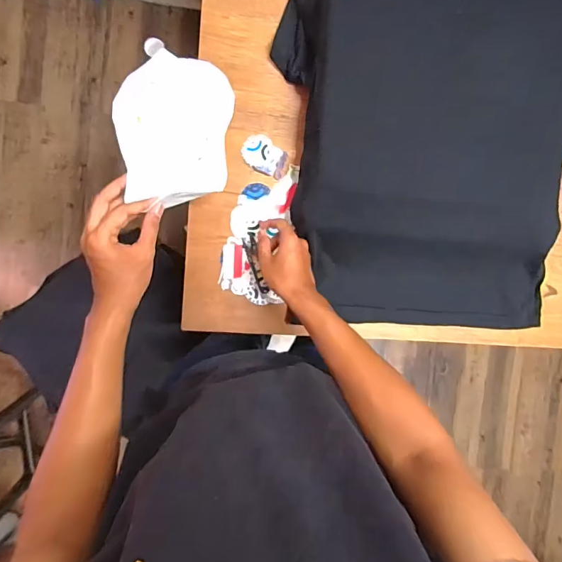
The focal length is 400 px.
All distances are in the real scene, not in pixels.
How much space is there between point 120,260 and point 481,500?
42.8 centimetres

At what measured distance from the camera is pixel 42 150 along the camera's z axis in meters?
1.387

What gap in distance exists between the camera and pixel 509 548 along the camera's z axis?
302 millimetres

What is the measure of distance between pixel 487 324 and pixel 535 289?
0.107 meters

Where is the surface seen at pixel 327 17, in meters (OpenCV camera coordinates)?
(0.069, -0.389, 0.551)

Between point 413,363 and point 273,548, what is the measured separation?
1.382 m

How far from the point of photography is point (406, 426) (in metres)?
0.408

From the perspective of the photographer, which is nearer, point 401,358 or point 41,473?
point 41,473

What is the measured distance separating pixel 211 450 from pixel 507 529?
0.248 m

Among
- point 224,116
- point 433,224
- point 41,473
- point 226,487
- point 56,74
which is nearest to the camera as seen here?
point 226,487

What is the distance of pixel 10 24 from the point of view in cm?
134.2

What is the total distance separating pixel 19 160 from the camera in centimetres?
138.4

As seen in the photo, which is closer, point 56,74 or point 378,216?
point 378,216

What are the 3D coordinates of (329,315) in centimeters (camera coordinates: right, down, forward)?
(6.3, 4.1, 51.1)

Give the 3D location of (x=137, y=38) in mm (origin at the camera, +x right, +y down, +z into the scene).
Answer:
(-504, -857, 1350)

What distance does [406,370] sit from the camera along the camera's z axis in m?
1.565

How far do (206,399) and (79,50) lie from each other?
4.638 feet

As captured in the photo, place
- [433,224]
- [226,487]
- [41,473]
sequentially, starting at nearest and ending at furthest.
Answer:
[226,487]
[41,473]
[433,224]

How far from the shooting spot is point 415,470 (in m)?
0.389

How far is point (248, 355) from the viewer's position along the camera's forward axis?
581mm

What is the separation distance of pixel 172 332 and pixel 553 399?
1.577m

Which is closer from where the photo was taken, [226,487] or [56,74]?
[226,487]

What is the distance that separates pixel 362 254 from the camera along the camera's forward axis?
0.686m
